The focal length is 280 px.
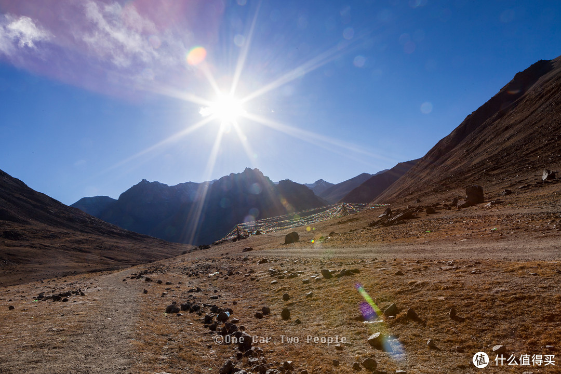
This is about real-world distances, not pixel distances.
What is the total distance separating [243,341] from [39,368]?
16.6ft

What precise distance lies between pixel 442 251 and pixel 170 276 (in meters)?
24.2

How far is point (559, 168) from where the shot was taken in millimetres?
46312

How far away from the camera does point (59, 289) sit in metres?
24.4

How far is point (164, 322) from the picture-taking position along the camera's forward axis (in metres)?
11.0

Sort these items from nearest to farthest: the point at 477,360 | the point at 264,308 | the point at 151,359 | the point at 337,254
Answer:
the point at 477,360, the point at 151,359, the point at 264,308, the point at 337,254

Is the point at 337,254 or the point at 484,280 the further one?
the point at 337,254

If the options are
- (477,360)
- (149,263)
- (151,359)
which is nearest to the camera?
(477,360)

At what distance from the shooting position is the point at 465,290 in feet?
28.5

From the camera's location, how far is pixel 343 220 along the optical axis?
5888 centimetres

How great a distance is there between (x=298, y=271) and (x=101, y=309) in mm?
10557

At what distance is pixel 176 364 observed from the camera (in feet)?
24.4

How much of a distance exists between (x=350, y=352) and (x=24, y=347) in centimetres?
906

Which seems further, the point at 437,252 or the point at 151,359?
the point at 437,252

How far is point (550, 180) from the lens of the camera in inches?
1502

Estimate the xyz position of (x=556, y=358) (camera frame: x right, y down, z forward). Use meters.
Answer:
(5.30, 3.30, 5.33)

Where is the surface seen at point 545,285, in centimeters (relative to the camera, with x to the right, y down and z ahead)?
(742, 277, 779)

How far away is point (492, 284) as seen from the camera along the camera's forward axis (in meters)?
8.65

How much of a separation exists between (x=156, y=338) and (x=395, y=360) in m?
7.22

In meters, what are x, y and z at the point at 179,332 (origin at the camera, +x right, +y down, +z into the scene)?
(-3.61, 5.23, 9.98)

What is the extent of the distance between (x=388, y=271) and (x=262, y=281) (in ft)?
27.2

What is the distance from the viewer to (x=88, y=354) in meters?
7.51
